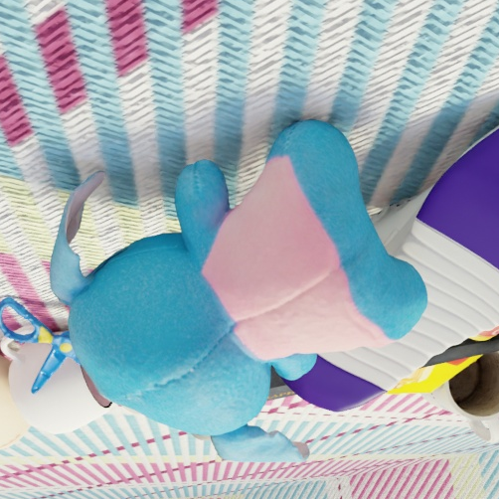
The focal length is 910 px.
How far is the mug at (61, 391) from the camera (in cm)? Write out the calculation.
Edges: (4, 337), (79, 428)
Actual span ≈ 10.3 cm
Apparent span = √((79 − 4)² + (428 − 337)²) = 118 px
Distance from the camera = focal length × actual span ÷ apparent span = 910 × 10.3 ÷ 118 = 79.4 cm
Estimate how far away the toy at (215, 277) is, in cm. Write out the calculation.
Edges: (52, 289), (426, 289)
Actual span ≈ 20.7 cm
Apparent span = 426 − 52 = 374 px
Distance from the camera = focal length × actual span ÷ apparent span = 910 × 20.7 ÷ 374 = 50.4 cm
